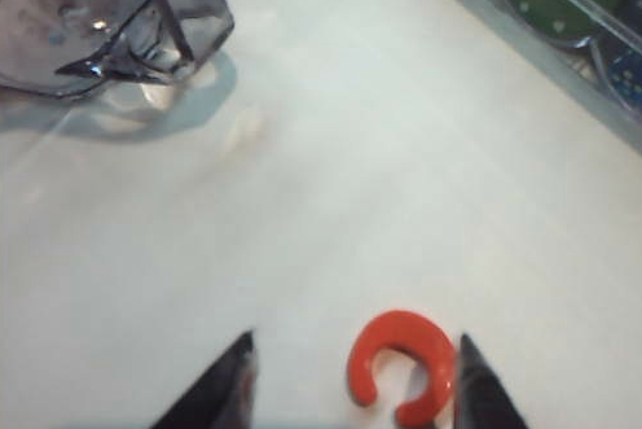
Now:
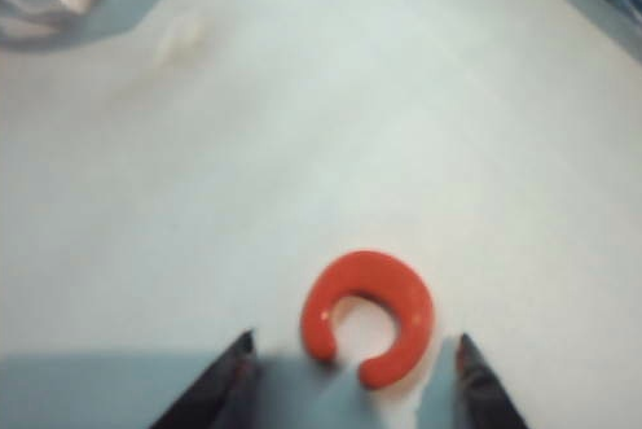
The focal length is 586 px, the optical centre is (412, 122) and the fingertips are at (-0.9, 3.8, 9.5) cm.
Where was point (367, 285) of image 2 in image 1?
[400, 339]
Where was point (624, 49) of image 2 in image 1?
[614, 132]
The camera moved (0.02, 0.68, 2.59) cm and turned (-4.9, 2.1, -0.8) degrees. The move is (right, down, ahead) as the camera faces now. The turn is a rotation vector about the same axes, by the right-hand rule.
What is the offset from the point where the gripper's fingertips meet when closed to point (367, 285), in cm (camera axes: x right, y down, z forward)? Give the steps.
In image 1: (400, 339)
Lens distortion: small
With the camera's turn undone = (400, 339) rotated by (4.9, -2.1, 0.8) degrees = (376, 284)
Disparity in x = 376 − 367 = 9 px, too small to triangulate
Depth ≈ 11.1 cm
Right of the camera = (x − centre x) × depth / focal length = (367 − 412) × 11.1 / 586 = -0.9 cm
Down from the camera = (y − centre y) × depth / focal length = (285 − 122) × 11.1 / 586 = 3.1 cm
From the fingertips = (right, down, depth) − fingertips = (-0.9, 3.1, 11.1) − (-0.9, 3.8, 9.5) = (0.0, -0.7, 1.6) cm
Between the fingers? no
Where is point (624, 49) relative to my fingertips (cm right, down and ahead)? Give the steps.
In image 1: (614, 132)
Lens distortion: small
With the camera's turn undone = (614, 132) rotated by (4.9, -2.1, 0.8) degrees = (591, 85)
Disparity in y = 85 − 49 = 36 px
Pixels from centre = 85 − 122 = -37 px
Depth = (focal length × move down − pixels from centre × move ahead) / disparity = (586 × 0.68 − (-37) × 2.59) / 36 = (398.48 − (-95.83)) / 36 = 494.31 / 36 = 13.7 cm
Right of the camera = (x − centre x) × depth / focal length = (624 − 412) × 13.7 / 586 = 5.0 cm
Down from the camera = (y − centre y) × depth / focal length = (49 − 122) × 13.7 / 586 = -1.7 cm
From the fingertips = (right, down, depth) − fingertips = (5.0, -1.7, 13.7) − (-0.9, 3.8, 9.5) = (5.9, -5.5, 4.2) cm
Between the fingers? no
